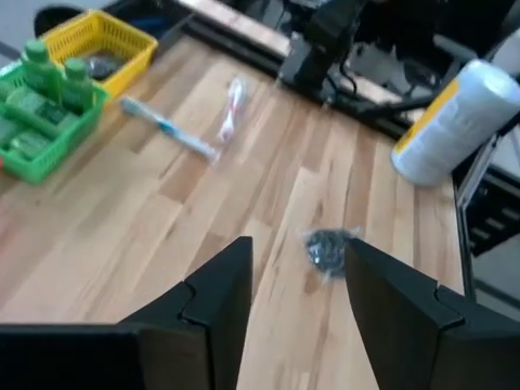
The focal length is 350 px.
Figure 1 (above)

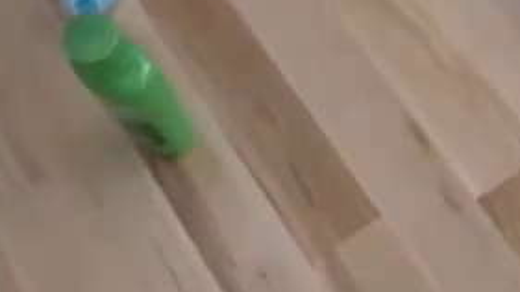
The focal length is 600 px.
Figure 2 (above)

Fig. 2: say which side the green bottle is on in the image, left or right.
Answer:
left
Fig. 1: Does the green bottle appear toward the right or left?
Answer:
left
